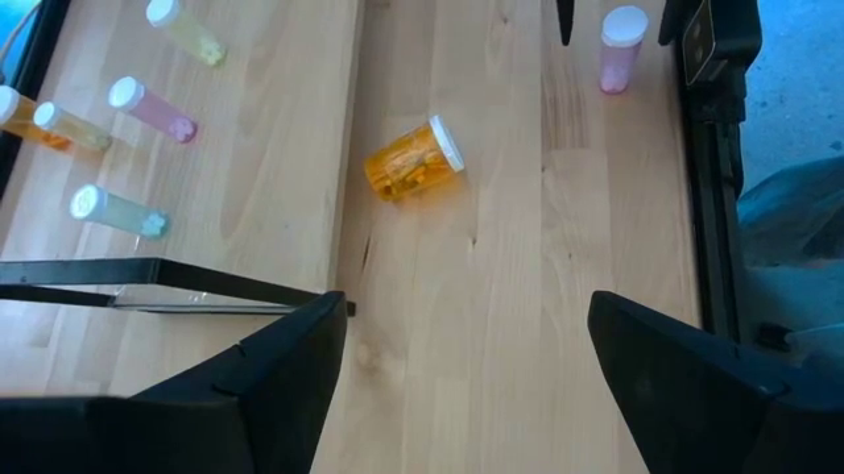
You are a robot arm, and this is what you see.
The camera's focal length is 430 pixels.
1. Does the pink bottle at (133, 99) lie within pixel columns width / 2 to width?
No.
2. A vertical partition drawn in the image halfway between the yellowish pill bottle at (420, 159) and the pink bottle at (133, 99) splits the picture in two. Which part holds the pink bottle at (133, 99): left or right?
Left.
